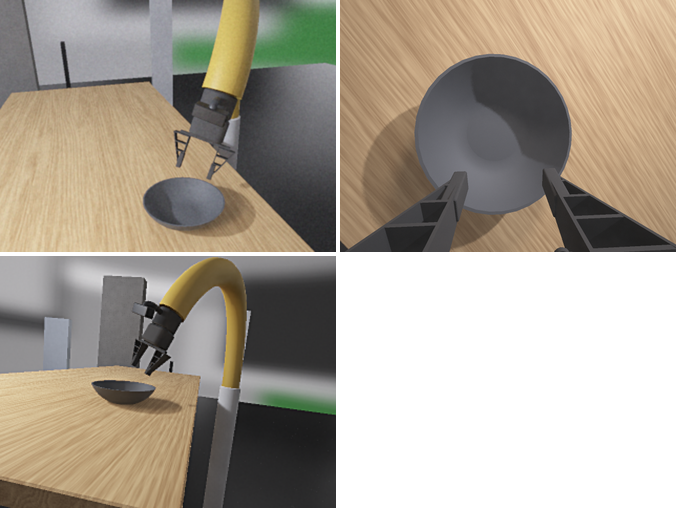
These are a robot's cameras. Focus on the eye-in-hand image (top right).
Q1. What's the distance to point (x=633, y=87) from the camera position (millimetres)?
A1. 280 mm

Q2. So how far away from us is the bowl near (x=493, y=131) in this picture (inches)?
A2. 8.2 in

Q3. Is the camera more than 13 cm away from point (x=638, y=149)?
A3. Yes

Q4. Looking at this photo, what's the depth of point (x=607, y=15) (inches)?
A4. 10.7 in

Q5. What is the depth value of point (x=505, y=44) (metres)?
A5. 0.223 m

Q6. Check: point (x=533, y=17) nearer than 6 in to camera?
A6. No

